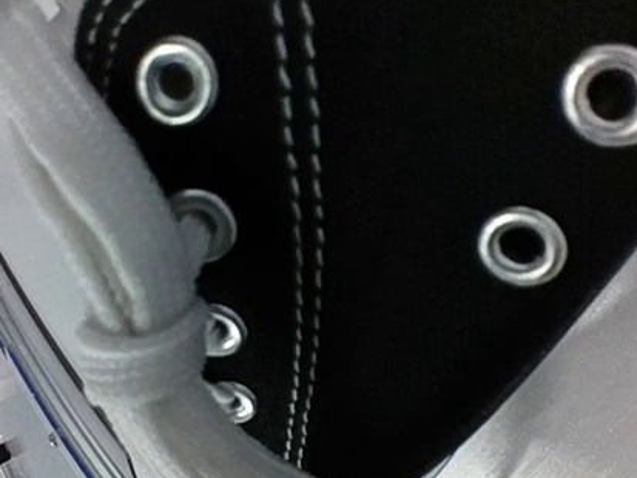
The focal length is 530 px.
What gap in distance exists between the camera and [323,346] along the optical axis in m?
0.070

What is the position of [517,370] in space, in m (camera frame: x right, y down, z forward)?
(0.024, 0.016, 0.059)

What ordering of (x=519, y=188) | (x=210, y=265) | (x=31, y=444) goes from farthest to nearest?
(x=31, y=444), (x=210, y=265), (x=519, y=188)

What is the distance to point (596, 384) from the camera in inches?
3.18

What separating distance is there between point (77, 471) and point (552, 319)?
0.351 metres

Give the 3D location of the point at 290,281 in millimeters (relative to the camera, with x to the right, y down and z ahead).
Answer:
(-3, 5, 66)

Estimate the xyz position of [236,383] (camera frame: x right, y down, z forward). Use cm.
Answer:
(-1.3, 2.2, 8.0)

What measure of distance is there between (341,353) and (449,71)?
1.57 inches

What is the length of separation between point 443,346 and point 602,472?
54 millimetres

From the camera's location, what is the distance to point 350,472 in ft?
0.272

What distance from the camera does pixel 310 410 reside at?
0.257 ft

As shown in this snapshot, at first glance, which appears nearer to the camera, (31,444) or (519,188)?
(519,188)

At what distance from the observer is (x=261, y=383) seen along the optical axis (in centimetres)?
7.8

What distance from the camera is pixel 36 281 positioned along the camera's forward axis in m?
0.287

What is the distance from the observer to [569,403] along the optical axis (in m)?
0.085

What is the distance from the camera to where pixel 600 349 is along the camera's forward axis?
79 mm

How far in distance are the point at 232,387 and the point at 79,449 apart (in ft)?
0.911

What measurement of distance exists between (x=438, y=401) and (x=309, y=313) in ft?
0.068

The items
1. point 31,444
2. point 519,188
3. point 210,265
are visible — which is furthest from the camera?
point 31,444

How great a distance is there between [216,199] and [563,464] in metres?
0.081

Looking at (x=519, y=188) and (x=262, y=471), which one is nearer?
(x=519, y=188)

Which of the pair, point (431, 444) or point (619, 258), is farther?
point (431, 444)

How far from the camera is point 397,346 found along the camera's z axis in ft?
0.209
